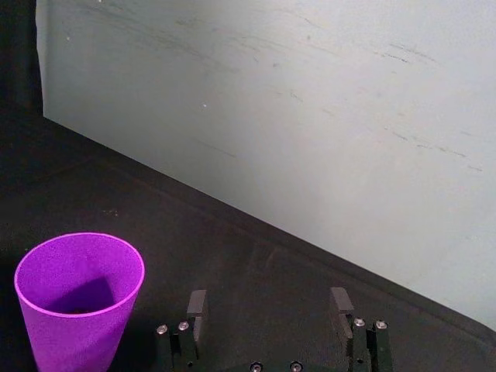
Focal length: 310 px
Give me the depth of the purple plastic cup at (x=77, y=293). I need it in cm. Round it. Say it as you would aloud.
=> Twenty-one centimetres
